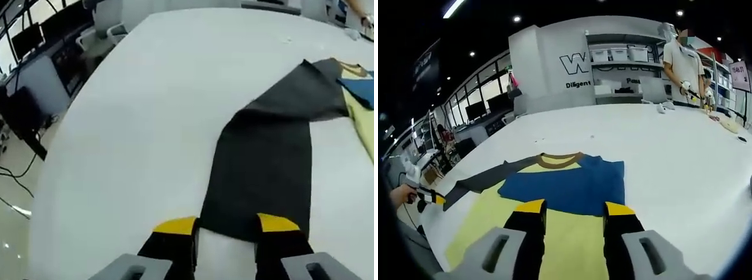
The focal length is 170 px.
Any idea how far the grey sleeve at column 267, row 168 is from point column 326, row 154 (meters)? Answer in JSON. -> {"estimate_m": 0.074}
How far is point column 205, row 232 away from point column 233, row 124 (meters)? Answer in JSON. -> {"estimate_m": 0.109}
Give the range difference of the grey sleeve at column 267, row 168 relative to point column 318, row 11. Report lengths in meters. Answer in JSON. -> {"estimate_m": -0.960}
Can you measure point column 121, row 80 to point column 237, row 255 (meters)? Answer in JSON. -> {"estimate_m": 0.297}
